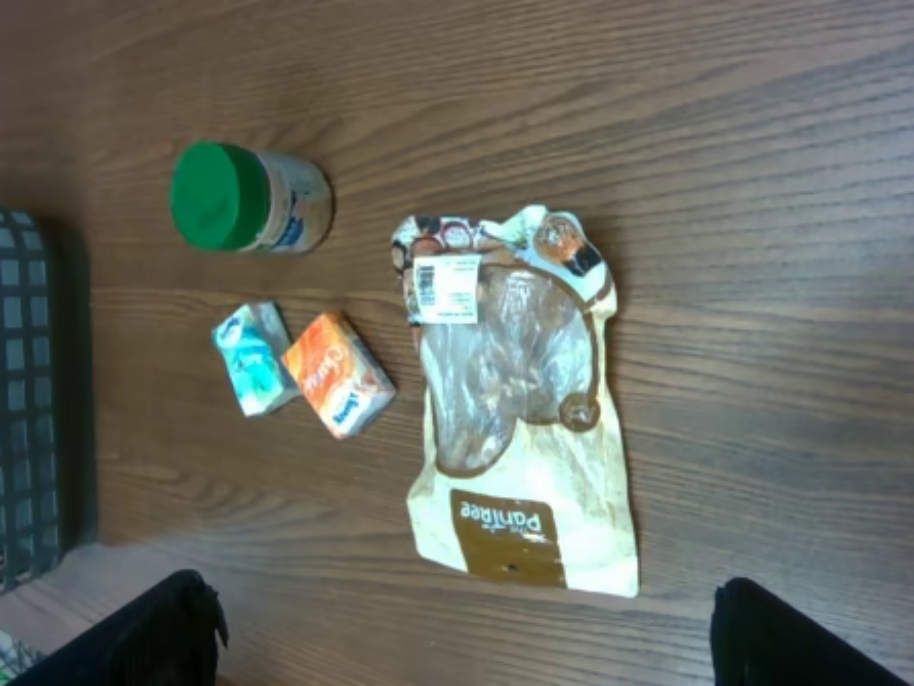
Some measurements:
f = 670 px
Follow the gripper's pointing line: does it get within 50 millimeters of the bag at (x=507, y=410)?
No
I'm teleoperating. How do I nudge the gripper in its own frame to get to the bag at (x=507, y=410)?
14 millimeters to the right, then 110 millimeters down, then 265 millimeters forward
